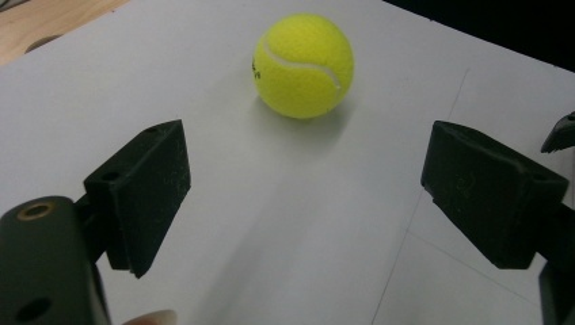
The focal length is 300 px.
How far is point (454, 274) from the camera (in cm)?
16.4
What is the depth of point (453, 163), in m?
0.09
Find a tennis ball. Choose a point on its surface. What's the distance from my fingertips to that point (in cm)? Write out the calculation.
Where the fingertips would meet: pixel (300, 149), depth ≈ 10.8 cm
Tennis ball: pixel (303, 65), depth ≈ 16.6 cm
Forward = object depth - fingertip depth = 16.6 - 10.8 = 5.8 cm
Right of the fingertips ≈ 0.4 cm
Down from the fingertips ≈ -5.0 cm
Straight-line distance = √(forward² + right² + down²) = √(5.8² + 0.4² + (-5.0)²) = 7.7 cm
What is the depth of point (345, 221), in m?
0.17
